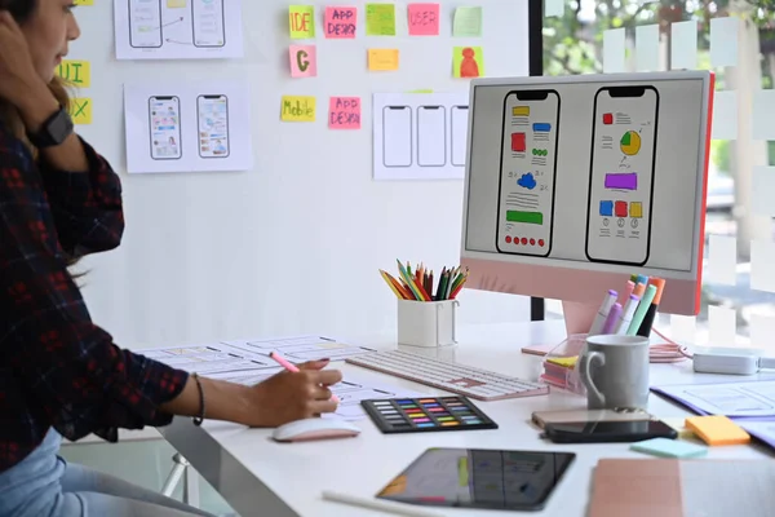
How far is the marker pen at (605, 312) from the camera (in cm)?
150.5
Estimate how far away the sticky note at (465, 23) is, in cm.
299.2
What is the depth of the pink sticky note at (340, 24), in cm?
289.1
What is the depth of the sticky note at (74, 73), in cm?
273.4
